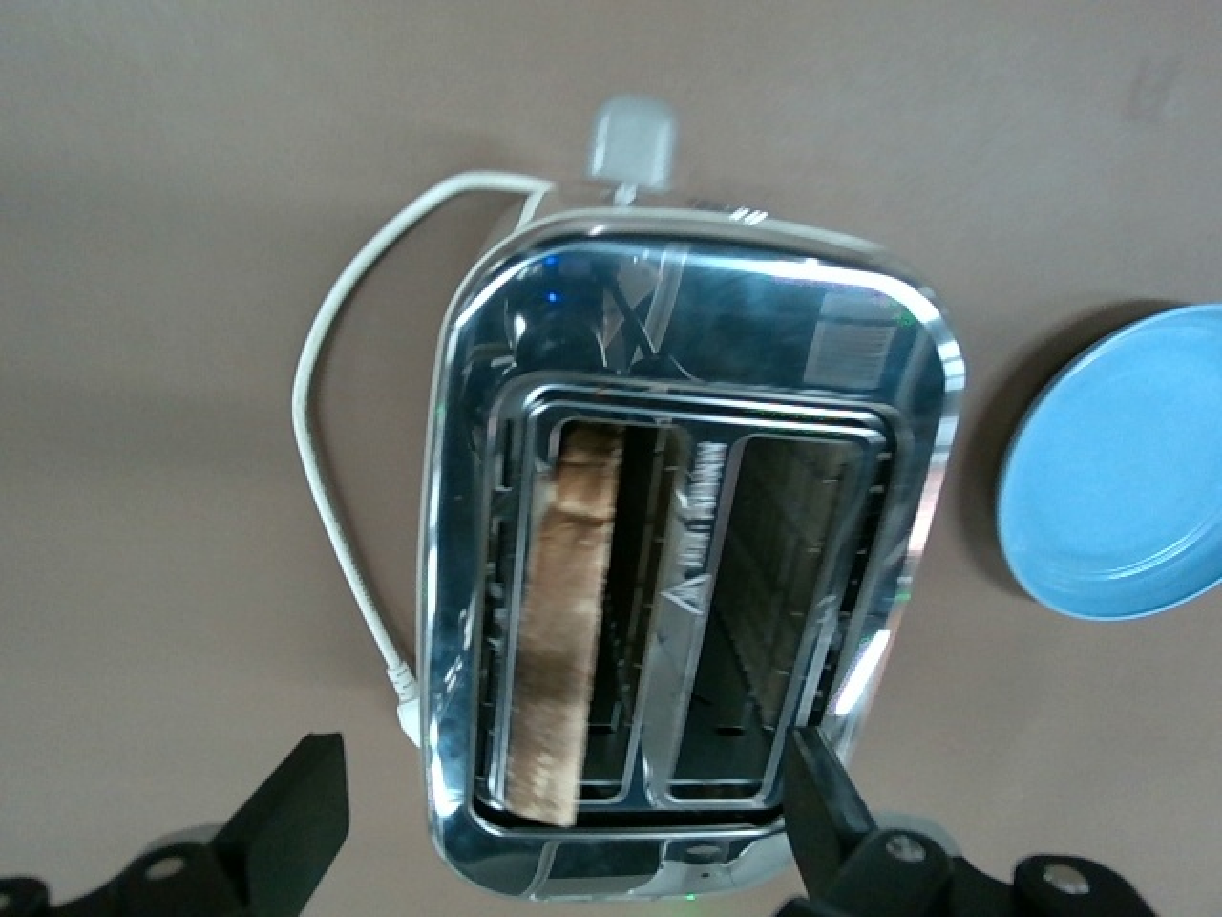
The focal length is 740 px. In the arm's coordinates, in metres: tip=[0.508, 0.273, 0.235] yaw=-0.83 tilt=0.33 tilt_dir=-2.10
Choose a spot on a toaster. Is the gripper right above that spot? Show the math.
Toaster: at (879, 384)
Going straight down, the gripper lands at: (561, 613)
Gap right in the image ~ 0.092 m
Gap up in the image ~ 0.059 m
Image right, in the arm's axes = (cos(yaw), sin(yaw)) = (cos(-0.83), sin(-0.83)) = (0.675, -0.738)
Image up, in the arm's axes = (-sin(yaw), cos(yaw)) = (0.738, 0.675)
Move = gap right * image right + gap up * image up = 0.092 * (0.675, -0.738) + 0.059 * (0.738, 0.675) = (0.106, -0.028) m
Target = tip + move = (0.508, 0.273) + (0.106, -0.028) = (0.614, 0.245) m
Length of the move = sqrt(0.106**2 + (-0.028)**2) = 0.110 m
Lined up (within 0.02 m)? 0.110 >= 0.02, so no
